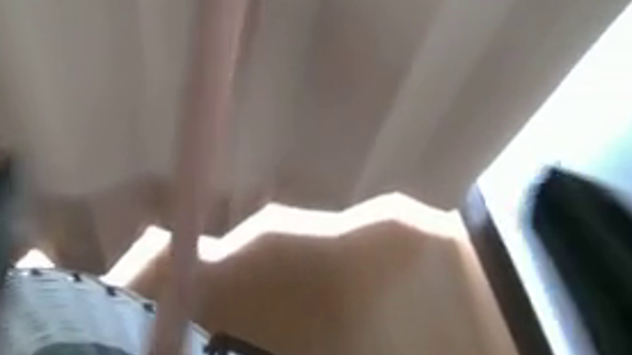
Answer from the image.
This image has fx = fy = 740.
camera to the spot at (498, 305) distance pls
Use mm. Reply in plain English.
Measured from the camera, the spot at (498, 305) is 1125 millimeters away.
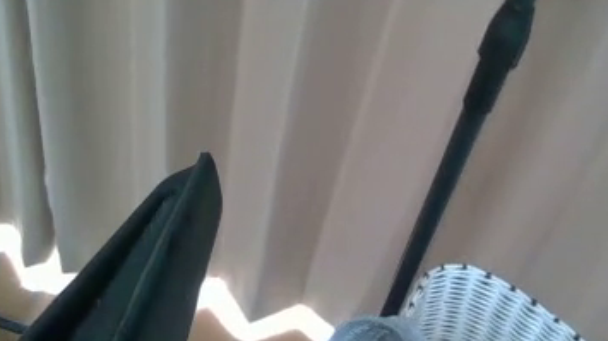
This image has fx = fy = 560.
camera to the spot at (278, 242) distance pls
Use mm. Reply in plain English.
Measured from the camera, the spot at (278, 242) is 1000 millimeters away.
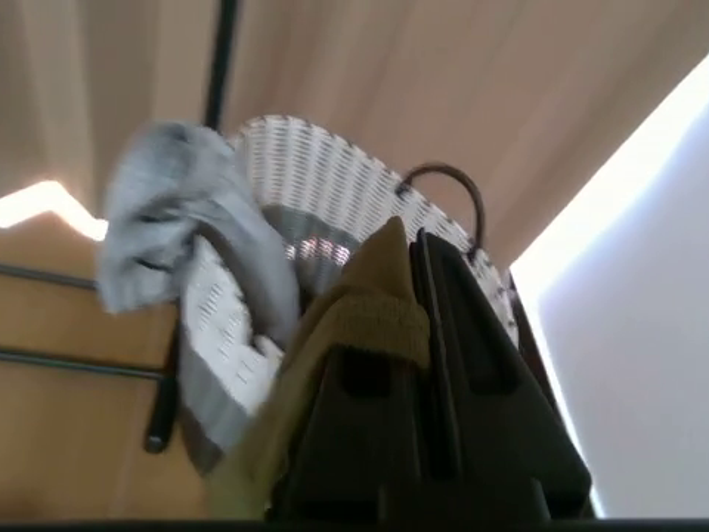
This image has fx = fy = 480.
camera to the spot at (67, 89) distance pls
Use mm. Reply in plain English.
Measured from the camera, the spot at (67, 89) is 786 millimeters away.
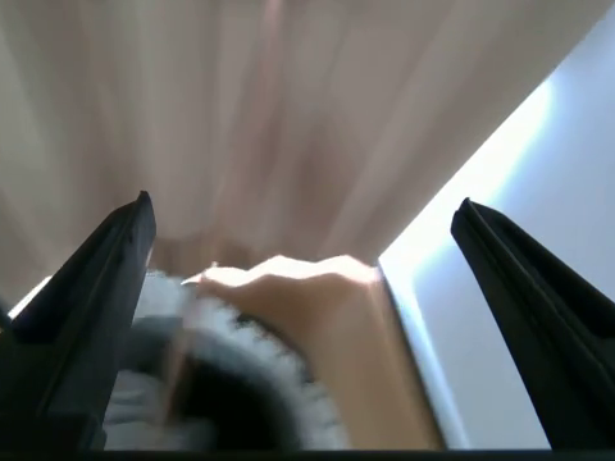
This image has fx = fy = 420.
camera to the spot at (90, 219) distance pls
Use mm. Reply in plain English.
Measured from the camera, the spot at (90, 219) is 749 millimeters away.
